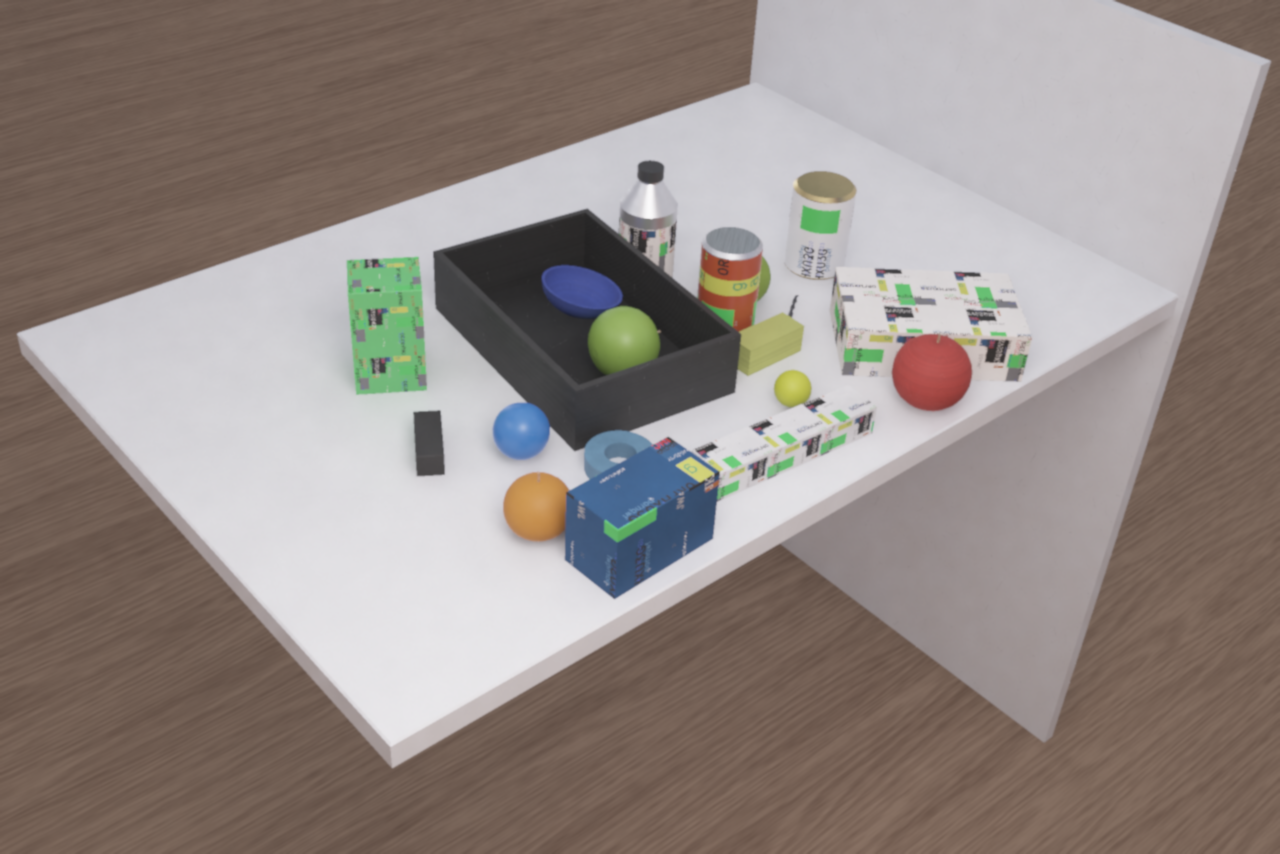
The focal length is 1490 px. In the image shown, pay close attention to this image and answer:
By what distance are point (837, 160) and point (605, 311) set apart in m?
0.593

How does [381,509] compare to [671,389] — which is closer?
[381,509]

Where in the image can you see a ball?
(792, 388)

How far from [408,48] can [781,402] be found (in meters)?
2.922

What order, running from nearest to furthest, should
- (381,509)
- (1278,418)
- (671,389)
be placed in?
(381,509) < (671,389) < (1278,418)

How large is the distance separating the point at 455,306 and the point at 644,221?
9.05 inches

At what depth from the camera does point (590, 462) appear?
1444 millimetres

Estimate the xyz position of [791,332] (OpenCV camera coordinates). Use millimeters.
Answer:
(165, -103, 1617)

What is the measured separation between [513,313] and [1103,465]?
0.829 m

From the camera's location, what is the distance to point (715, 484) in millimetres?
1347

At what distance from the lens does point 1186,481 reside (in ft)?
9.124

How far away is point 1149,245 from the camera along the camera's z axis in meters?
1.785

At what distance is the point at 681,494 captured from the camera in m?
1.314

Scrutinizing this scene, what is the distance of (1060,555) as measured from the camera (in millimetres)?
2086

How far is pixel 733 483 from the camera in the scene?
4.703ft

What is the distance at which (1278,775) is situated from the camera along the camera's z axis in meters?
2.228

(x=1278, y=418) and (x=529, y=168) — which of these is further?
(x=1278, y=418)

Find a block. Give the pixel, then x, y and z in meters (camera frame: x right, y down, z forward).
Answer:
[429,443], at (-0.204, 0.016, 1.444)

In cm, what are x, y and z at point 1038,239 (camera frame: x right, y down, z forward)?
(50.1, -23.6, 187.0)
